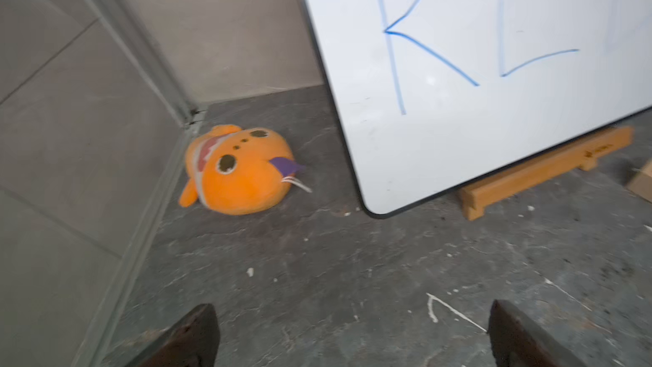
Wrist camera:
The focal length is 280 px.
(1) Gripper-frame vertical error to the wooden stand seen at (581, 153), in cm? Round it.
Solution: 4 centimetres down
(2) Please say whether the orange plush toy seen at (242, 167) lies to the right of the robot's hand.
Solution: No
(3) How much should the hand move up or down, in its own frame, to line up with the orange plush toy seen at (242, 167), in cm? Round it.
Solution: 6 centimetres down
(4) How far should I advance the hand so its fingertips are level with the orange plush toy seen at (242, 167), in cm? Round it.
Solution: 22 centimetres
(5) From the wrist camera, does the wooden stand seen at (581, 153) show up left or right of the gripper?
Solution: Right
